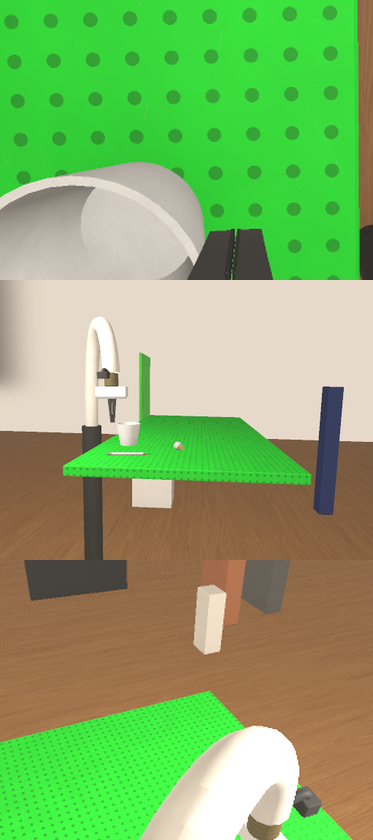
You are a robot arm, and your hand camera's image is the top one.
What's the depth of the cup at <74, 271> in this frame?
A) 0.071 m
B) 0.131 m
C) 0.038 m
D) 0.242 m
D) 0.242 m

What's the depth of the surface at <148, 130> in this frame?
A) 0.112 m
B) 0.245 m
B) 0.245 m

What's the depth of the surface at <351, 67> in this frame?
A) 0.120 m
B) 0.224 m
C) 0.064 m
B) 0.224 m

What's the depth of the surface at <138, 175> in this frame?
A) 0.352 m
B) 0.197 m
B) 0.197 m

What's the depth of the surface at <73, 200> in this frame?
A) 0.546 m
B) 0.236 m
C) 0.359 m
B) 0.236 m

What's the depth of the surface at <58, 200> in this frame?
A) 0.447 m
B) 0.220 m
B) 0.220 m

